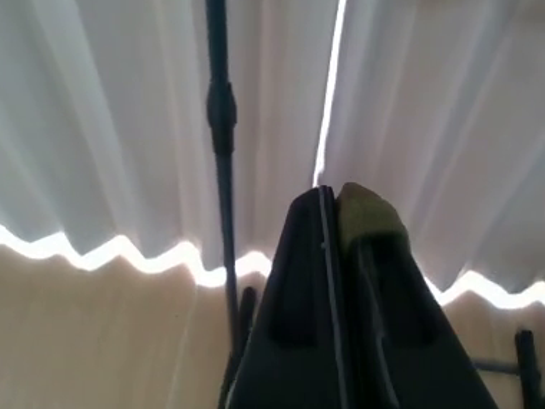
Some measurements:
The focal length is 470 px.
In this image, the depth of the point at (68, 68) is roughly 84.0 cm.
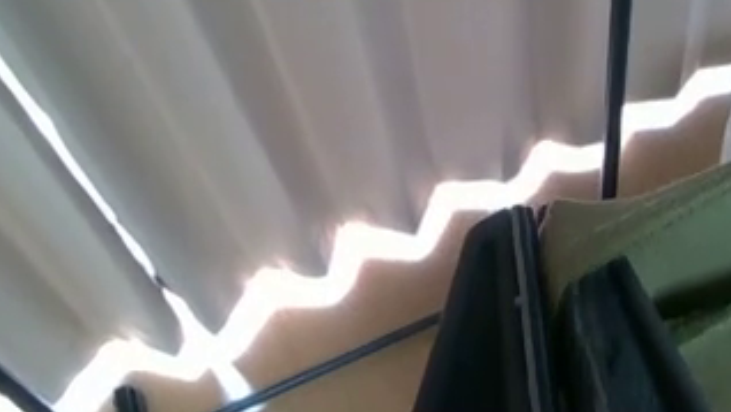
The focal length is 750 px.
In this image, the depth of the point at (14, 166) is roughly 96.8 cm.
